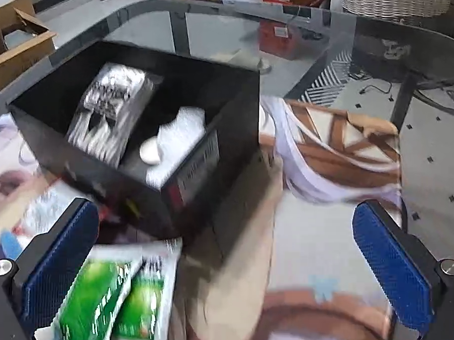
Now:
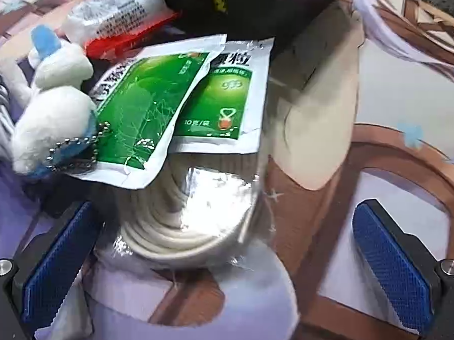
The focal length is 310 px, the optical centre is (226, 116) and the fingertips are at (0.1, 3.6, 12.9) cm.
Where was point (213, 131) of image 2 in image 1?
[137, 336]
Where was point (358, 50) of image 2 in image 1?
[275, 208]
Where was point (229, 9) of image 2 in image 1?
[144, 215]
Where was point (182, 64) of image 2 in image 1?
[112, 277]
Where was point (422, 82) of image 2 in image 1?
[339, 226]
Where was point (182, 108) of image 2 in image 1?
[115, 316]
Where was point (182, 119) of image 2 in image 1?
[116, 324]
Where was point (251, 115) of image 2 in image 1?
[161, 323]
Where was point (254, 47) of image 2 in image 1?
[167, 249]
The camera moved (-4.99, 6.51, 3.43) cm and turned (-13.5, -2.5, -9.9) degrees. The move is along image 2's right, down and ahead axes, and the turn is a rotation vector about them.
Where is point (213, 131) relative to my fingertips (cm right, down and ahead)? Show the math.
In image 1: (137, 336)
Lens distortion: too large to triangulate
Depth ~ 11.1 cm
Right of the camera = (x - centre x) * depth / focal length = (213 - 226) * 11.1 / 310 = -0.5 cm
Down from the camera = (y - centre y) * depth / focal length = (131 - 116) * 11.1 / 310 = 0.5 cm
From the fingertips = (right, down, depth) - fingertips = (-0.5, 0.5, 11.1) - (0.1, 3.6, 12.9) = (-0.6, -3.1, -1.8) cm
Would closing now pinch that exact spot? no
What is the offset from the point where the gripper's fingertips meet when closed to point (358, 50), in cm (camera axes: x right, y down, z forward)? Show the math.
In image 1: (275, 208)
Lens distortion: too large to triangulate
Depth ~ 18.8 cm
Right of the camera ~ 8.7 cm
Down from the camera ~ -4.3 cm
From the fingertips = (right, down, depth) - fingertips = (8.7, -4.3, 18.8) - (0.1, 3.6, 12.9) = (8.6, -7.9, 5.9) cm
Would closing now pinch that exact spot? no
